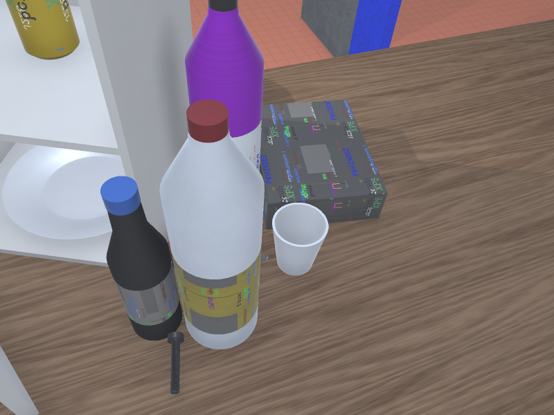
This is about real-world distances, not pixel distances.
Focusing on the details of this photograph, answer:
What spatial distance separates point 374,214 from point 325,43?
1.96 metres

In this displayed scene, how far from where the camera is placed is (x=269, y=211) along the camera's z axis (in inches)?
24.72

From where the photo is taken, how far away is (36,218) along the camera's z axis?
2.038 feet

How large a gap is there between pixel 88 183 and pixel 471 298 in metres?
0.56

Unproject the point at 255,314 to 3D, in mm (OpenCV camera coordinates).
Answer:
(-25, 123, 534)

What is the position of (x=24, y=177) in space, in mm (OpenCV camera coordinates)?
(-363, -43, 665)

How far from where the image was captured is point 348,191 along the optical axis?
0.64 m

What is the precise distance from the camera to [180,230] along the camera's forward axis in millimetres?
378

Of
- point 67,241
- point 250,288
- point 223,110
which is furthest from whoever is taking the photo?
point 67,241

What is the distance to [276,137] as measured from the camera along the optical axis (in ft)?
2.30

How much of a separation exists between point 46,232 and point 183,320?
21.7cm

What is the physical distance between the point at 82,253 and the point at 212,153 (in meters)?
0.35

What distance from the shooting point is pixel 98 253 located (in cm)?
60.6

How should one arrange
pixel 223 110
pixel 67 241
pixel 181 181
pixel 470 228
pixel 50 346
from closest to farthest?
1. pixel 223 110
2. pixel 181 181
3. pixel 50 346
4. pixel 67 241
5. pixel 470 228

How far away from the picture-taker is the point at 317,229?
59.6cm

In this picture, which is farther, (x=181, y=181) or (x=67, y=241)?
(x=67, y=241)

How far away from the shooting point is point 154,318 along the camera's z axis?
1.650ft

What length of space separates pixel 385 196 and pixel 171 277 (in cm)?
32.1

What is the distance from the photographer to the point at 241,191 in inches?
14.34

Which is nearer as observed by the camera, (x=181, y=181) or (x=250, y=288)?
(x=181, y=181)

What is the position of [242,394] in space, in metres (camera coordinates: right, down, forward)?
(-0.038, 0.206, 0.509)

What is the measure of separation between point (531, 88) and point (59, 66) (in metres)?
0.86
